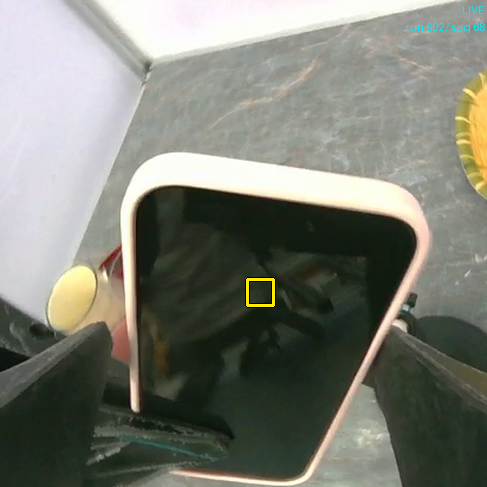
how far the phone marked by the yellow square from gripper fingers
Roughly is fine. around 3cm
